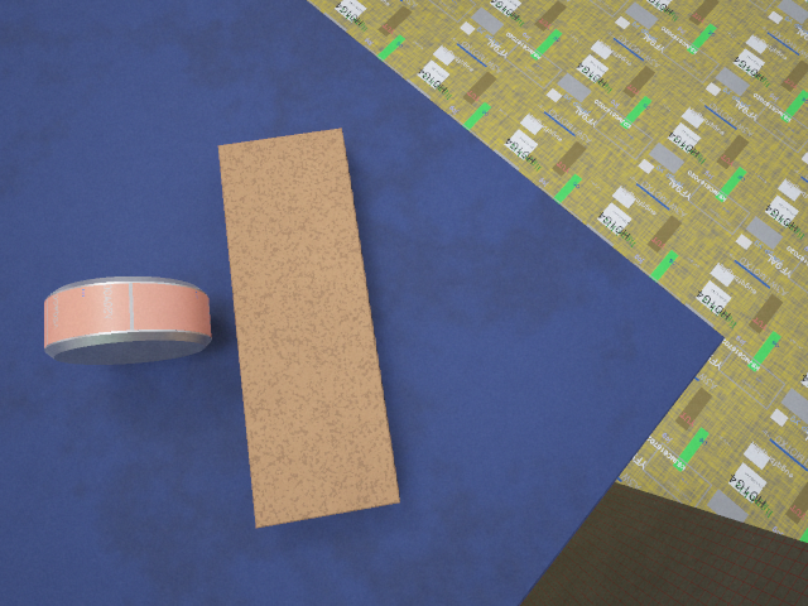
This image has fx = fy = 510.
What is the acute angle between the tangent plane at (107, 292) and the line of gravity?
79 deg
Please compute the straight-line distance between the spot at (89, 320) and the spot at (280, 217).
0.123 m
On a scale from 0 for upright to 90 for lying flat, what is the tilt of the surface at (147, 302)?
55 deg
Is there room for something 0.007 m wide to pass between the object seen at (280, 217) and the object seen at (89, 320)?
yes
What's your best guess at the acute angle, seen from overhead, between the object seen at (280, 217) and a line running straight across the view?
81 deg
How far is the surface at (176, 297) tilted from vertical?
33 deg
